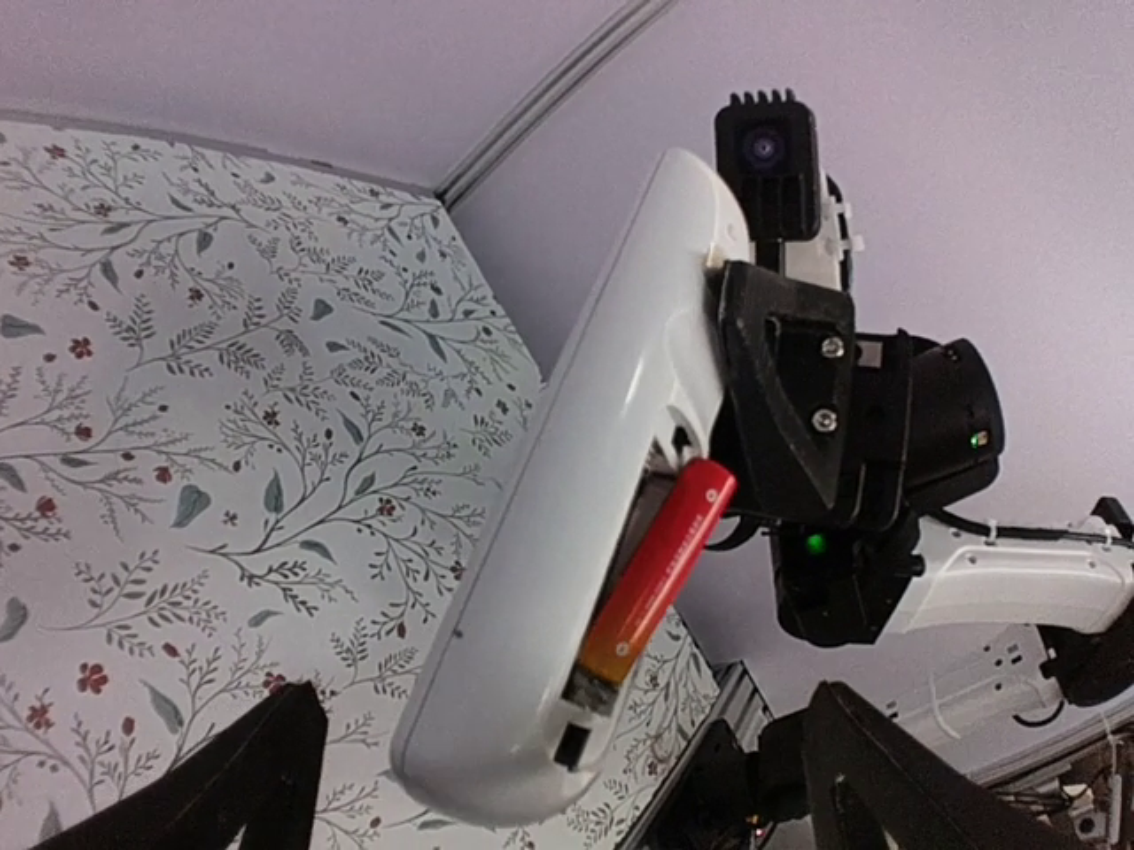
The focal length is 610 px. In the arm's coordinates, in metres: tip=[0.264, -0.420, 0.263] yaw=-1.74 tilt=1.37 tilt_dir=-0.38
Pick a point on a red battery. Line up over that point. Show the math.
Red battery: at (660, 564)
Where the gripper would land: (564, 728)
Offset right in the image ~ -0.002 m
Offset up in the image ~ 0.023 m
Image right, in the arm's axes = (cos(yaw), sin(yaw)) = (cos(-1.74), sin(-1.74)) = (-0.168, -0.986)
Image up, in the arm's axes = (-sin(yaw), cos(yaw)) = (0.986, -0.168)
Move = offset right * image right + offset up * image up = -0.002 * (-0.168, -0.986) + 0.023 * (0.986, -0.168) = (0.023, -0.002) m
New position = tip + move = (0.264, -0.420) + (0.023, -0.002) = (0.287, -0.422) m
Length of the move = sqrt(0.023**2 + (-0.002)**2) = 0.023 m
Lined up before the move (within 0.02 m)? 0.023 >= 0.02, so no
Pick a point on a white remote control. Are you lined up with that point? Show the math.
White remote control: at (551, 533)
Where the gripper would land: (564, 728)
Offset right in the image ~ -0.024 m
Offset up in the image ~ 0.018 m
Image right, in the arm's axes = (cos(yaw), sin(yaw)) = (cos(-1.74), sin(-1.74)) = (-0.168, -0.986)
Image up, in the arm's axes = (-sin(yaw), cos(yaw)) = (0.986, -0.168)
Move = offset right * image right + offset up * image up = -0.024 * (-0.168, -0.986) + 0.018 * (0.986, -0.168) = (0.022, 0.021) m
New position = tip + move = (0.264, -0.420) + (0.022, 0.021) = (0.286, -0.399) m
Length of the move = sqrt(0.022**2 + 0.021**2) = 0.030 m
Lined up (within 0.02 m)? 0.030 >= 0.02, so no
